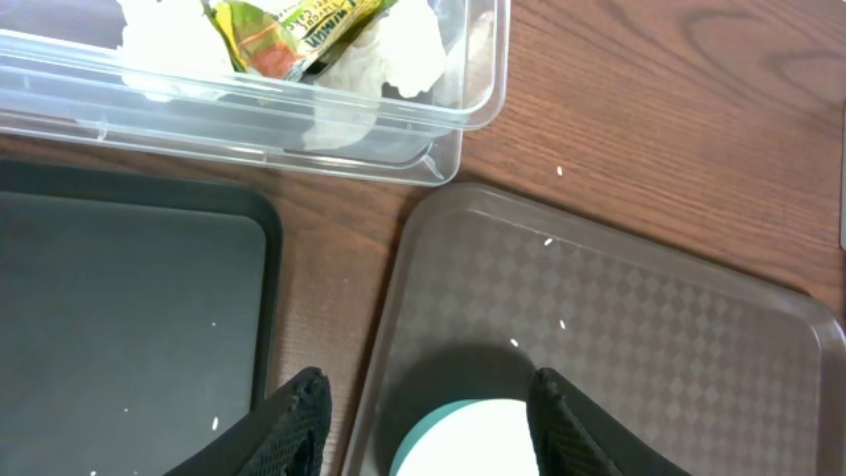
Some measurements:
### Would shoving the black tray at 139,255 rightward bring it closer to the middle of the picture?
Yes.

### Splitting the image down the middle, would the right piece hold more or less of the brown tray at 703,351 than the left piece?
More.

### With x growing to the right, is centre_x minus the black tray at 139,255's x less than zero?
No.

